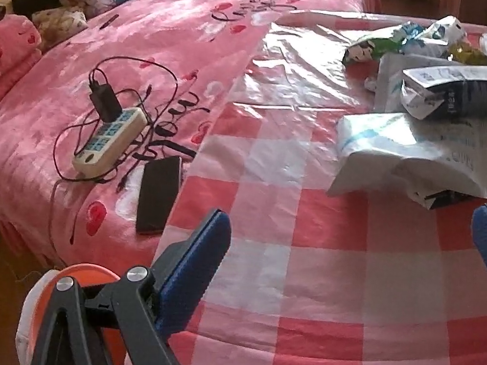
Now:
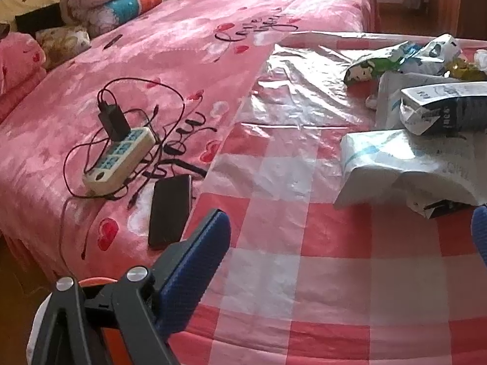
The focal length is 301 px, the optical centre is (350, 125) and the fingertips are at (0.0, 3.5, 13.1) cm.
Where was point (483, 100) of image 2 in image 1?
out of view
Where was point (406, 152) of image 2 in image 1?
[408, 137]
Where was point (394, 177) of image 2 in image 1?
[393, 164]
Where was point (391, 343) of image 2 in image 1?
[385, 343]
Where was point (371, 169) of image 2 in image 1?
[369, 154]
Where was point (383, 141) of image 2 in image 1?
[382, 125]
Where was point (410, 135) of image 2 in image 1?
[412, 119]
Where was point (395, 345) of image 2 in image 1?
[389, 345]
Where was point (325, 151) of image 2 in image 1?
[320, 134]
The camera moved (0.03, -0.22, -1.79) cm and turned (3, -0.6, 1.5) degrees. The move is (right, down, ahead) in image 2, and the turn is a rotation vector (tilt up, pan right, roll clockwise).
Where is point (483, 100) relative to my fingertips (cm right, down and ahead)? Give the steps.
Match in image 1: out of view, so can't triangulate
Estimated depth ≈ 24.7 cm
Right of the camera ≈ 11.8 cm
Down from the camera ≈ -2.2 cm
Offset = (right, down, depth) - fingertips = (11.8, -2.2, 24.7) - (0.0, 3.5, 13.1) = (11.8, -5.7, 11.6) cm
Is that point where the fingertips would close? no
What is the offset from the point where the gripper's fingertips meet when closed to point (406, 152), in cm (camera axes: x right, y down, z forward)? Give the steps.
Match in image 1: (408, 137)
Lens distortion: small
Without the rotation = (408, 137) rotated by (-3, 0.6, -1.5) degrees = (412, 151)
Disparity in x = 412 - 406 = 6 px, too small to triangulate
Estimated depth ≈ 24.3 cm
Right of the camera = (x - centre x) * depth / focal length = (406 - 350) * 24.3 / 301 = 4.5 cm
Down from the camera = (y - centre y) * depth / focal length = (152 - 125) * 24.3 / 301 = 2.2 cm
Offset = (right, down, depth) - fingertips = (4.5, 2.2, 24.3) - (0.0, 3.5, 13.1) = (4.5, -1.3, 11.2) cm
Is that point where the fingertips would close? no
